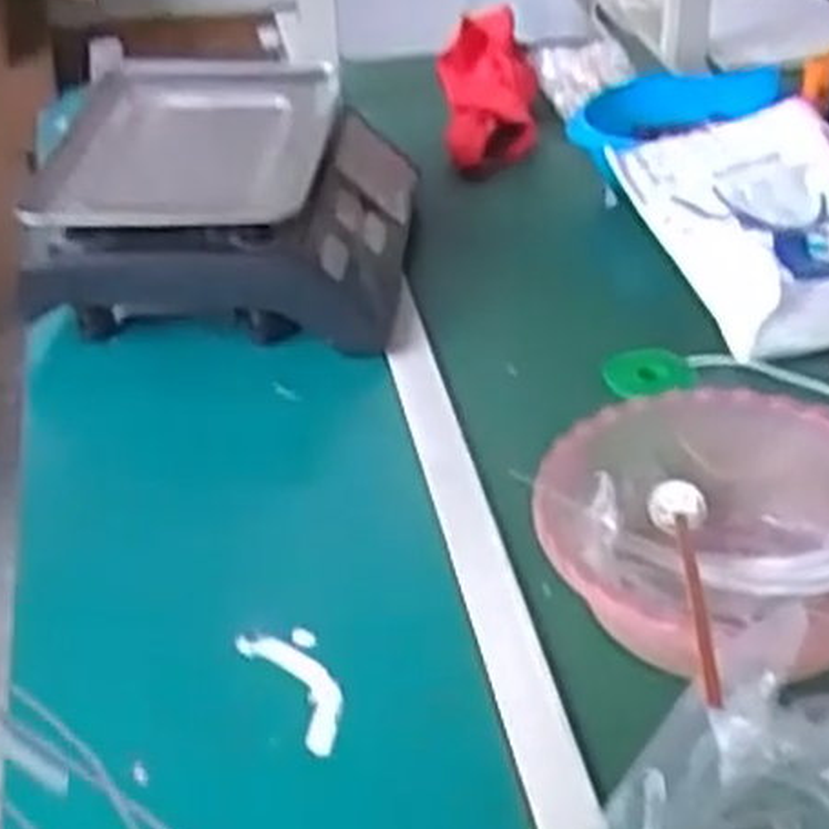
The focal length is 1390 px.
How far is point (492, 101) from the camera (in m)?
1.545
